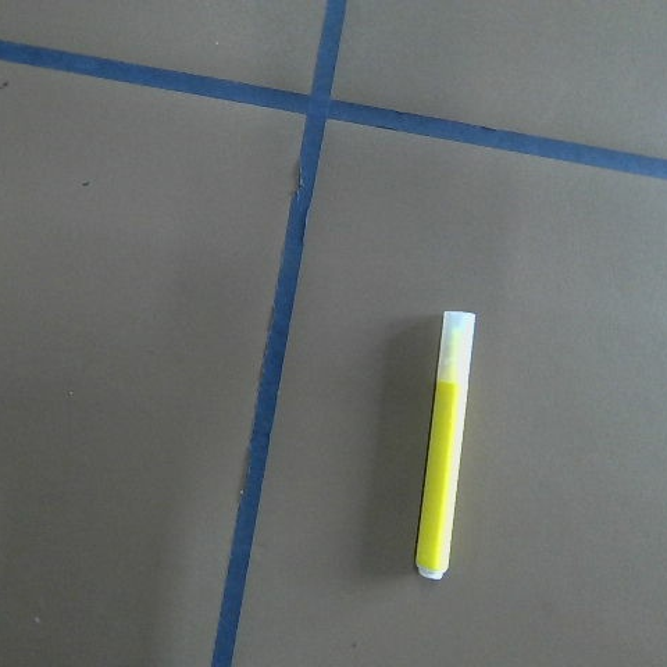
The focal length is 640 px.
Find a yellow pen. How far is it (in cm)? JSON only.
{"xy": [456, 343], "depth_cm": 32.3}
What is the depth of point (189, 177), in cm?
33.0
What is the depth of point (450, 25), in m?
0.336
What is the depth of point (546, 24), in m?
0.338
